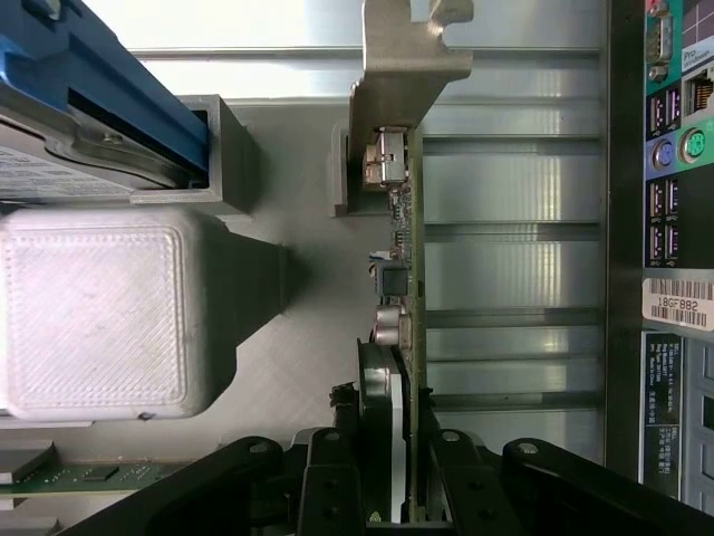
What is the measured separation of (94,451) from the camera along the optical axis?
0.646ft

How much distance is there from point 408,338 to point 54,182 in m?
0.123

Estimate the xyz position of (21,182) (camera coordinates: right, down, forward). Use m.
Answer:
(-0.107, -0.029, 0.139)

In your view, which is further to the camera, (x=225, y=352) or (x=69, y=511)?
(x=69, y=511)

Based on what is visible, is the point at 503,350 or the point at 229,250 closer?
the point at 229,250

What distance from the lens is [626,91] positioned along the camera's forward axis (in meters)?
0.183

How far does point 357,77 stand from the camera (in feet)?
0.653

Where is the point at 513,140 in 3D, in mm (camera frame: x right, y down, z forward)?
(72, -61, 201)

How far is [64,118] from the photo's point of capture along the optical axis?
0.087 m

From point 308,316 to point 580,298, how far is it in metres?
0.126

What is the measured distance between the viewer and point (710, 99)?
152 mm

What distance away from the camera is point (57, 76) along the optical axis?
7.6 centimetres

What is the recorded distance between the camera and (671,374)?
18.9cm

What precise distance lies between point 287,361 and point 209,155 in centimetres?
9.5

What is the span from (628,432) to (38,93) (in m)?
0.232

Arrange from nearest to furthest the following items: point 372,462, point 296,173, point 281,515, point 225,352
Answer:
point 225,352 < point 281,515 < point 372,462 < point 296,173

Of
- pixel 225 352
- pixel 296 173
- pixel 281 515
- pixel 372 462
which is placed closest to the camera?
pixel 225 352

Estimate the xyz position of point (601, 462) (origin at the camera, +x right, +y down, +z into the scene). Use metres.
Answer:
(0.111, 0.085, 0.195)

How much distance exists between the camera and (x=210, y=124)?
0.509ft

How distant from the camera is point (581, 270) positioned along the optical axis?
20.3 centimetres

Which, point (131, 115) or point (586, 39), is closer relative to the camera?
point (131, 115)

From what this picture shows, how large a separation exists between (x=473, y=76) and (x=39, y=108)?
0.571ft

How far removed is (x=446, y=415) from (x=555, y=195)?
11.4 centimetres
